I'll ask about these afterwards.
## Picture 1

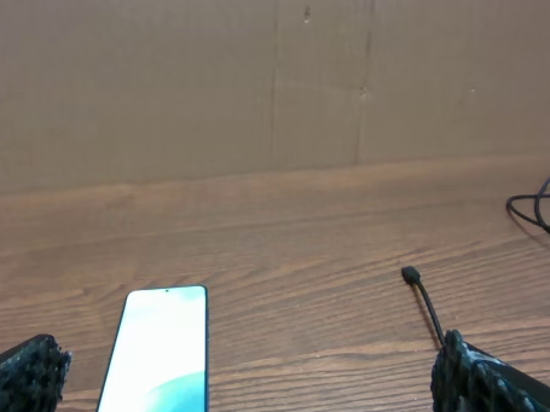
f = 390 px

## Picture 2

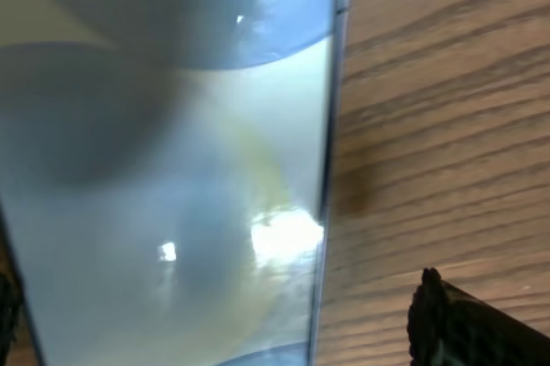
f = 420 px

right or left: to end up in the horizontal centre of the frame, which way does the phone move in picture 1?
right
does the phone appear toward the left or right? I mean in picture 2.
left
